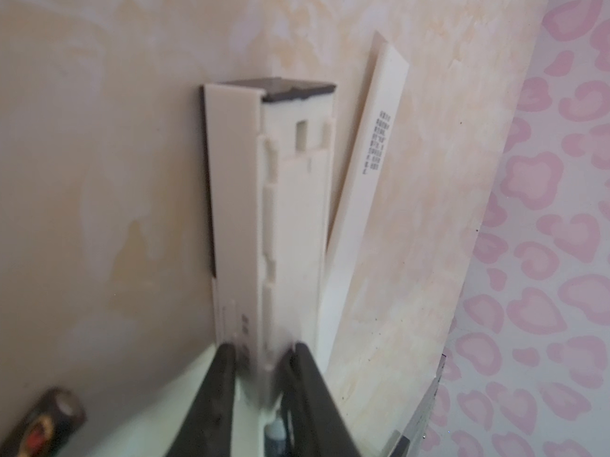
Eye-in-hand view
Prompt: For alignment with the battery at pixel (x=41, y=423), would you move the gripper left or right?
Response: left

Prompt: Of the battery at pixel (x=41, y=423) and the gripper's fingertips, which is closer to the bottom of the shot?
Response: the battery at pixel (x=41, y=423)

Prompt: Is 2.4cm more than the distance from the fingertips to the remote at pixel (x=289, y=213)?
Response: no

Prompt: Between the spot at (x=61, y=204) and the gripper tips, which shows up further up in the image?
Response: the spot at (x=61, y=204)

